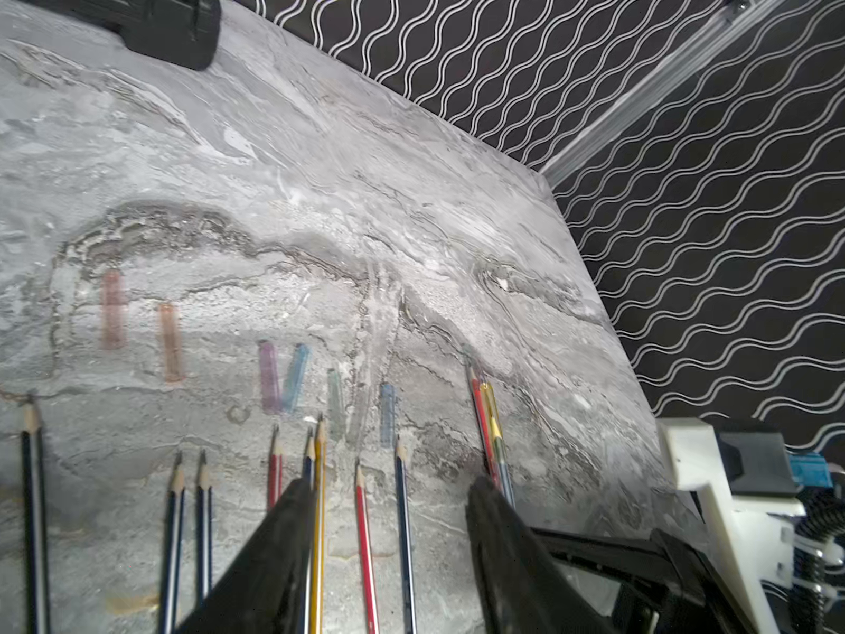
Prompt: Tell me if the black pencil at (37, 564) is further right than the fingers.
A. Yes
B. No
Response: B

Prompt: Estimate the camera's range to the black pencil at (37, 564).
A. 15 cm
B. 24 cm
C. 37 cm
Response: A

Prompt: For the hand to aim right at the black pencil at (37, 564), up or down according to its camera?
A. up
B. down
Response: B

